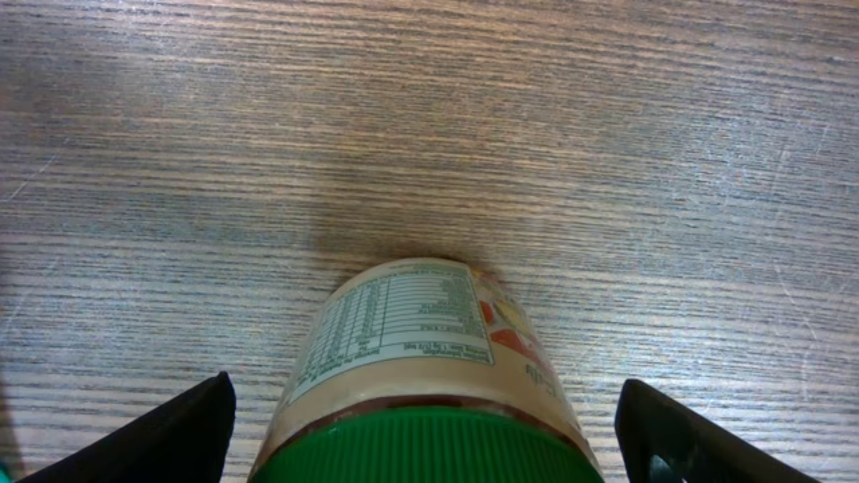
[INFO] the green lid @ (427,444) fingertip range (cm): 4
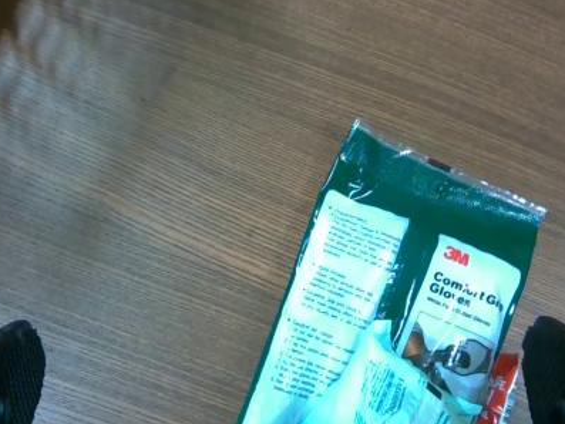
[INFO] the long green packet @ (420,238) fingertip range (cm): 19
